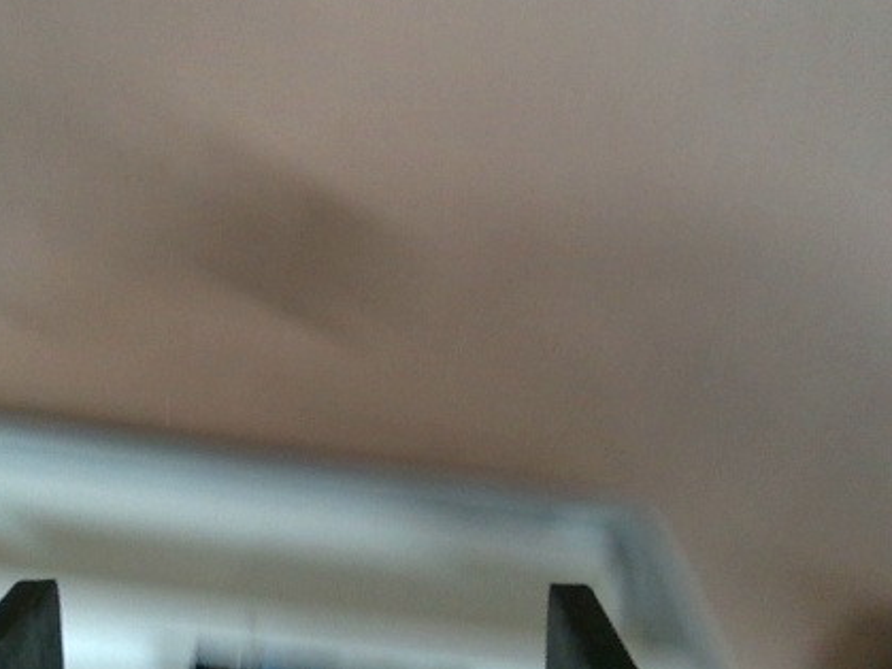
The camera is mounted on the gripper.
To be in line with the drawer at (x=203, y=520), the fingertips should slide 1.6 inches to the left.
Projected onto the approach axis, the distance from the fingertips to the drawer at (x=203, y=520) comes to 4.4 inches.
